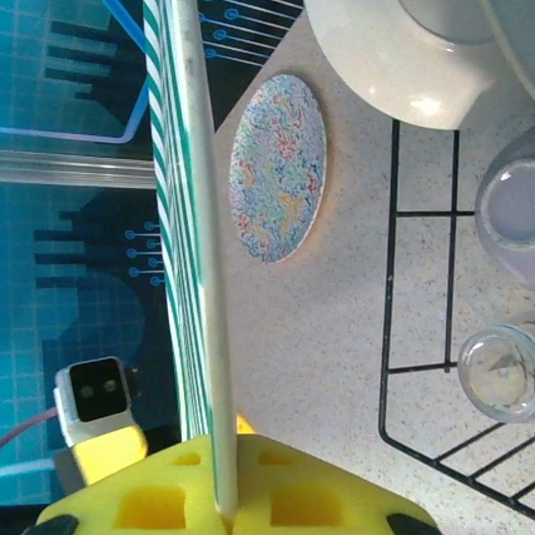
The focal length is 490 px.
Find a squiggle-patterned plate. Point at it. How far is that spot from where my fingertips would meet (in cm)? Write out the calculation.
Where the fingertips would meet: pixel (230, 460), depth: about 9.3 cm
Squiggle-patterned plate: pixel (278, 157), depth: about 67.4 cm
Forward = object depth - fingertip depth = 67.4 - 9.3 = 58.1 cm
Right of the fingertips: about 7.4 cm
Down from the fingertips: about -20.1 cm
Distance = sqrt(forward^2 + right^2 + down^2) = sqrt(58.1^2 + 7.4^2 + (-20.1)^2) = 61.9 cm
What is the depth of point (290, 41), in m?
0.649
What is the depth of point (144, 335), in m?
0.877
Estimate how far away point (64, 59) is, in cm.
65.6
